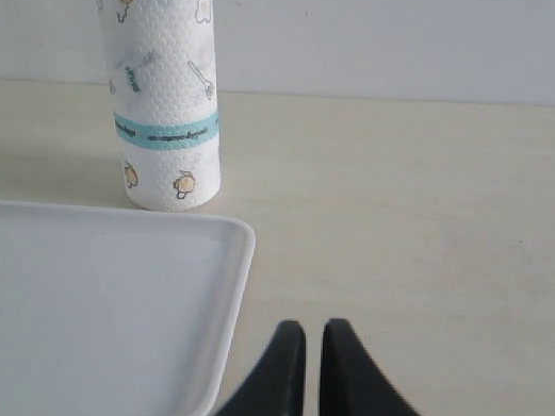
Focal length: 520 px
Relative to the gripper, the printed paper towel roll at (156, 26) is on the left.
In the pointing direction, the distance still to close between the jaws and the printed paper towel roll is 0.286m.
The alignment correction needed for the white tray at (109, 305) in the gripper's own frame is 0.138m left and 0.108m down.
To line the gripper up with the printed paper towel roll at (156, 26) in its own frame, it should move 0.108m left and 0.068m up.
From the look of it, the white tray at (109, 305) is 0.355m from the camera.
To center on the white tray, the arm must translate left.
